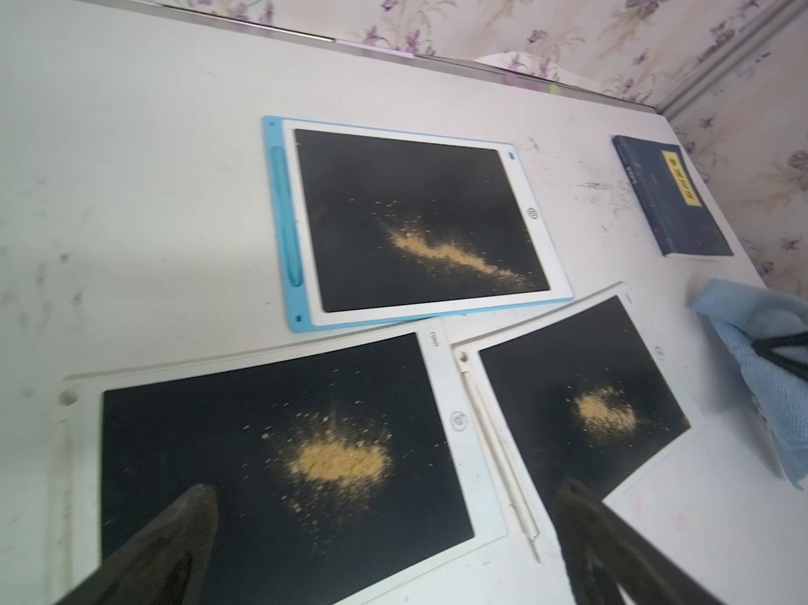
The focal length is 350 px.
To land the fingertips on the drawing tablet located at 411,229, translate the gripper 2.2 cm right, 0.2 cm up and 24.7 cm forward.
